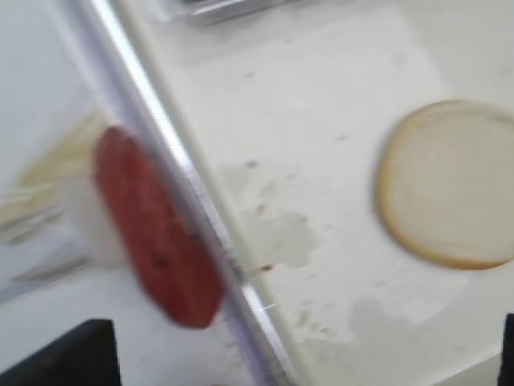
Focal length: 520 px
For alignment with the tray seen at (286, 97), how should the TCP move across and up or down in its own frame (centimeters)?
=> 1.0 cm left / 3.7 cm up.
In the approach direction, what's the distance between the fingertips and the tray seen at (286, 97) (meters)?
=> About 0.172 m.
